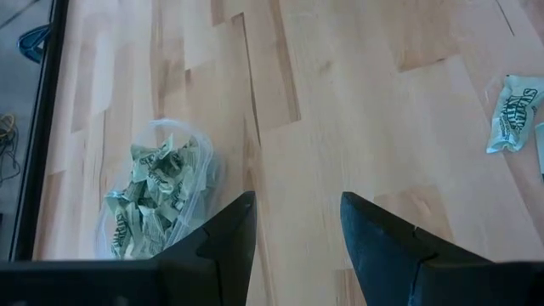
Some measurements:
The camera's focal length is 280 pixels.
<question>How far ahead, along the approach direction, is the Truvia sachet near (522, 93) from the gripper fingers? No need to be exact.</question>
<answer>8 cm</answer>
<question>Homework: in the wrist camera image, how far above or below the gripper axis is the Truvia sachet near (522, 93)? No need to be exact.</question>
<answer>3 cm up</answer>
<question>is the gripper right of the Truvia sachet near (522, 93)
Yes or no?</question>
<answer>no</answer>
